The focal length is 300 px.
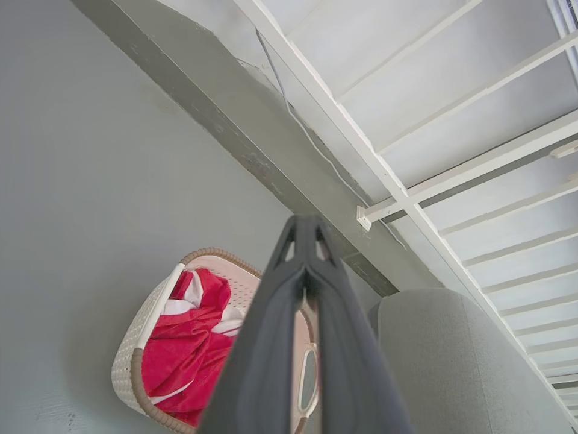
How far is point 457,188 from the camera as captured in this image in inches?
43.07

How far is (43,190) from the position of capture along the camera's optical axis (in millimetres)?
435

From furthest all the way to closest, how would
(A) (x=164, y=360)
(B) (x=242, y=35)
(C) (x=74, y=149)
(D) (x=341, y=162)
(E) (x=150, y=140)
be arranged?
(D) (x=341, y=162), (B) (x=242, y=35), (E) (x=150, y=140), (C) (x=74, y=149), (A) (x=164, y=360)

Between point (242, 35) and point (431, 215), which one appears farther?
point (431, 215)

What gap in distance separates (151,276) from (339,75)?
79.5cm

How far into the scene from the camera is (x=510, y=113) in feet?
2.67

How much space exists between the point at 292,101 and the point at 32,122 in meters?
0.73

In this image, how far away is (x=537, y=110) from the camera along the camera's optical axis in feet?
2.59

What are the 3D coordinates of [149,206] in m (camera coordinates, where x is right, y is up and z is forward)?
(-0.260, 0.020, 0.551)

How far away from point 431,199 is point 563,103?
498 mm

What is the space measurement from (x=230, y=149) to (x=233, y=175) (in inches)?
2.87

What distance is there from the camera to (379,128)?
949 millimetres

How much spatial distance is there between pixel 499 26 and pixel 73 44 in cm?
99.6

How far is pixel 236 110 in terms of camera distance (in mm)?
748

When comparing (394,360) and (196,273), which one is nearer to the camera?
(196,273)

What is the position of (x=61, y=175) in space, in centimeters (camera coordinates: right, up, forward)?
(-35.9, 6.5, 46.0)

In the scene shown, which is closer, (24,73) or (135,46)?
(24,73)

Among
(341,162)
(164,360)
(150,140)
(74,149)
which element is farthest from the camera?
(341,162)

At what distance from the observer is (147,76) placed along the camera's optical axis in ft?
2.20

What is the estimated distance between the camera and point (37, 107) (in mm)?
471

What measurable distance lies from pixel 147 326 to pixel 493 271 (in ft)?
4.13

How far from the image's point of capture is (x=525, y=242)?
1.00 metres

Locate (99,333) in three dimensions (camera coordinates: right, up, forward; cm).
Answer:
(-27.0, -16.5, 42.0)
